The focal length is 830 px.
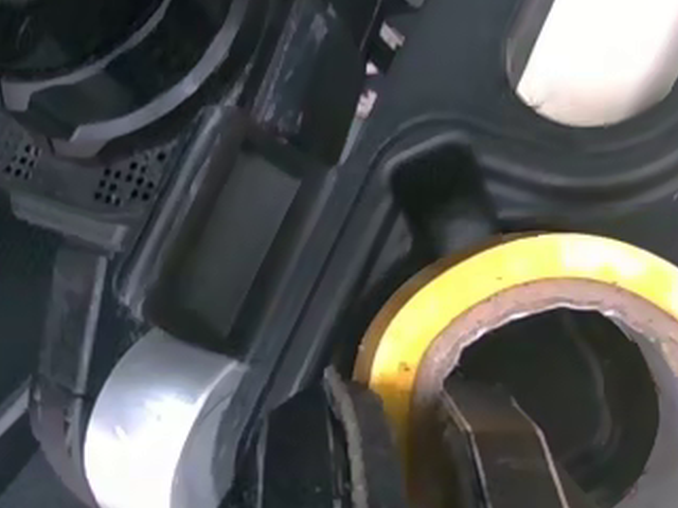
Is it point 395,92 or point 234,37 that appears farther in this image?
point 234,37

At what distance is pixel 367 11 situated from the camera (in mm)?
268

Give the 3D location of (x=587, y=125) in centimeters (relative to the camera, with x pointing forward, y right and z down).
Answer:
(12.4, 3.7, -1.9)

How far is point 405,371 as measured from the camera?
0.10 metres

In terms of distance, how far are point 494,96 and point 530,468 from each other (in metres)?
0.07

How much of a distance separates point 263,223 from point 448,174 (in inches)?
1.22

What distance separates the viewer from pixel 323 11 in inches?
9.45

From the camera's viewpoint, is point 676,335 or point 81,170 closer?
point 676,335

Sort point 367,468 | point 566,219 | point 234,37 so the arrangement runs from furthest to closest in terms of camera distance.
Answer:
point 234,37 > point 566,219 > point 367,468

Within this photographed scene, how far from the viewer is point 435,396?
93 mm

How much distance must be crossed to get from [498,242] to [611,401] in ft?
0.11

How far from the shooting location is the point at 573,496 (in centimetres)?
7.2

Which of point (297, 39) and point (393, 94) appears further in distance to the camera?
point (297, 39)

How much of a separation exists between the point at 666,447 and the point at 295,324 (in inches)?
2.18

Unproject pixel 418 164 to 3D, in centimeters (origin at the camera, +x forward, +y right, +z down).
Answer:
(12.4, 1.2, -1.3)

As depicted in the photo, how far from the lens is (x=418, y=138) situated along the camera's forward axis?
12.4 centimetres

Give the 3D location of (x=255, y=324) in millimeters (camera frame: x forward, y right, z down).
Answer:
(133, -13, 11)

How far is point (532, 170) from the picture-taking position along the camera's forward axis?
12.2cm

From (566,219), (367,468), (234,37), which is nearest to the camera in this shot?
(367,468)

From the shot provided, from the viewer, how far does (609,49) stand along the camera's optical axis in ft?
0.43

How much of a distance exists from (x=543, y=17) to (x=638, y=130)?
0.02m

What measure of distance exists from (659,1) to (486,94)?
0.114 ft

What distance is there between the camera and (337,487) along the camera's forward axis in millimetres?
70
